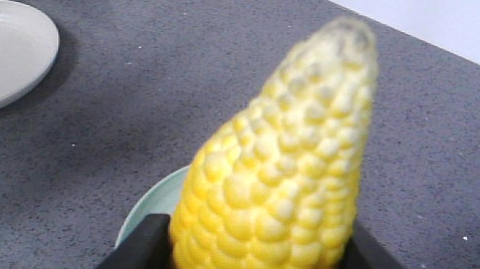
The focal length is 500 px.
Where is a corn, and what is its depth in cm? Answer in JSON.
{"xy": [264, 215], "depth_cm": 9.3}
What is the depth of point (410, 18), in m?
0.620
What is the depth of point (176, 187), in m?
0.435
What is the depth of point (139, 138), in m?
0.498
